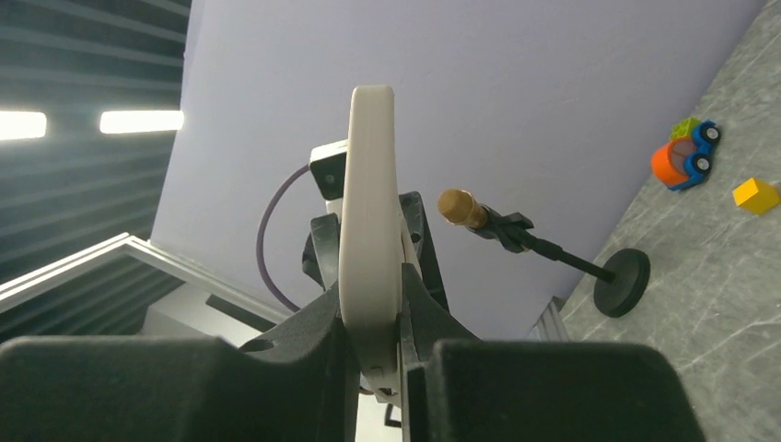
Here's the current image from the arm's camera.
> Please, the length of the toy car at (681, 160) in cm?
10.2 cm.
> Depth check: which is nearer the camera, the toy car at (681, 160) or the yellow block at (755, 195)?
The yellow block.
